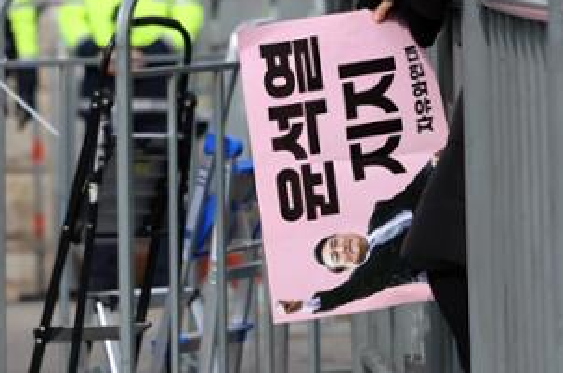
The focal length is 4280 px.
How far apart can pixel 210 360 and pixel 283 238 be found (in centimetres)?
147

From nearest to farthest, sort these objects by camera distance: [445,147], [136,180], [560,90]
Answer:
[560,90] < [445,147] < [136,180]

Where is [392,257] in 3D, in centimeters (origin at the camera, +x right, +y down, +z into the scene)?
(26, 16, 986)

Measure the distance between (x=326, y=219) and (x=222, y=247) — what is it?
4.64 ft

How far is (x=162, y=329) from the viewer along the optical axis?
1151 centimetres

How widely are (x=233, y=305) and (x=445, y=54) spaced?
252 centimetres

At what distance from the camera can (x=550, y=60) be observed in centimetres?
680

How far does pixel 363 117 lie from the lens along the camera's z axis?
9988 mm

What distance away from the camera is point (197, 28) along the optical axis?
62.1ft

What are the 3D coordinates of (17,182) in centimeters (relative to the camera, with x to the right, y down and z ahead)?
(-130, -2, 2110)

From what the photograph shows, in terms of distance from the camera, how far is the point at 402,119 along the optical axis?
9.99m

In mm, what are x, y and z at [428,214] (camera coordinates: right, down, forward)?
(304, 58, 8854)

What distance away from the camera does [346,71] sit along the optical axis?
9.97 metres

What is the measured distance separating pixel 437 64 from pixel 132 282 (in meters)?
1.11

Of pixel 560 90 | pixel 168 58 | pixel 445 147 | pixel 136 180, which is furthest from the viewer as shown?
pixel 168 58

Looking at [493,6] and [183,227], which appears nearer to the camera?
[493,6]

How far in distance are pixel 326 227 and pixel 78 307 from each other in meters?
1.33

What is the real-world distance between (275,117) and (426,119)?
352mm

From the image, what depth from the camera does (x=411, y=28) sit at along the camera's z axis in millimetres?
9751

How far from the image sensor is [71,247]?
1227cm

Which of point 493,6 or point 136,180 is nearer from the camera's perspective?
point 493,6

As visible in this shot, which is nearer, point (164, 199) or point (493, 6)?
point (493, 6)

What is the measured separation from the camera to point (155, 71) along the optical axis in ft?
36.1
